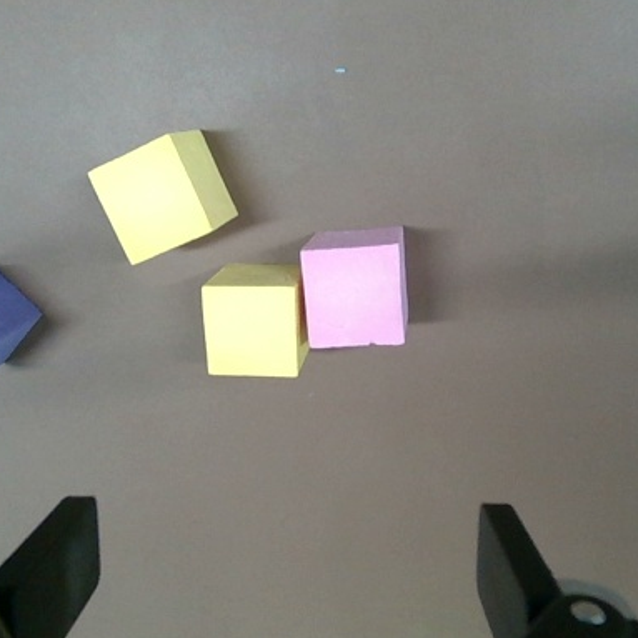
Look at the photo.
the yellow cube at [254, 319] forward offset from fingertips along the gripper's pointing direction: 24.3 cm
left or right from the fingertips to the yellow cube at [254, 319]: left
